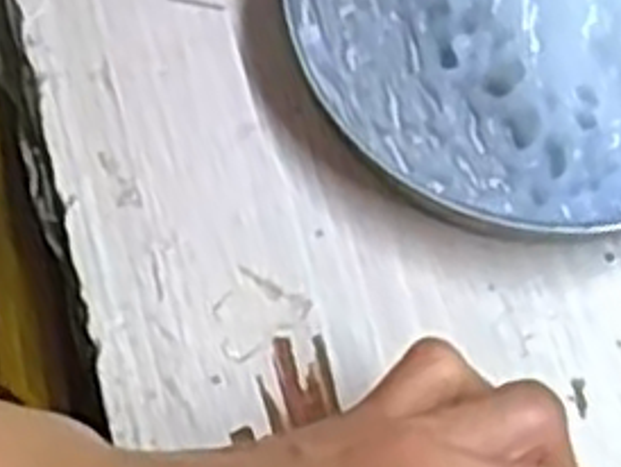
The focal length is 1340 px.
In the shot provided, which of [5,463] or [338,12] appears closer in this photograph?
[5,463]

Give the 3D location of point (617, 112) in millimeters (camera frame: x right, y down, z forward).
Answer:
(83, -33, 354)

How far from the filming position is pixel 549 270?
1.163 feet

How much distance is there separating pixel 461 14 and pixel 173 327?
0.386 feet

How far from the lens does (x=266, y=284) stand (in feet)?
1.155

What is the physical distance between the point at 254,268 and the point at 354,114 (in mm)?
52

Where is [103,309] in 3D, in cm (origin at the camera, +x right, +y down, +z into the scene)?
(-5.3, 1.9, 34.9)

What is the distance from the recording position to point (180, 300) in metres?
0.351

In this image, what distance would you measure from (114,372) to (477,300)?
9.5cm

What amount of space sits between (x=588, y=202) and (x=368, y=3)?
8.5 centimetres

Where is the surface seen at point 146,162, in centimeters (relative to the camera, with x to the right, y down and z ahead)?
(-4.4, -1.9, 36.2)

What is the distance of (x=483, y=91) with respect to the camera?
0.368 m

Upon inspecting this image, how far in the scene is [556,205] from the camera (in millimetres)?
354

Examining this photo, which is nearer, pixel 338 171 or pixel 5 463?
pixel 5 463

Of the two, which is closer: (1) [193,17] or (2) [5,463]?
(2) [5,463]

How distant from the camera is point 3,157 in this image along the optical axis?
2.484ft

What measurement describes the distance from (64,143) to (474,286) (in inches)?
4.57

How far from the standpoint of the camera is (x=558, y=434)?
28.9 centimetres

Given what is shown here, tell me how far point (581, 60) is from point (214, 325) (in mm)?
121

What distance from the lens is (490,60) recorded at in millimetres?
366

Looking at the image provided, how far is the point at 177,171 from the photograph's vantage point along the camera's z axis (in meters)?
0.363
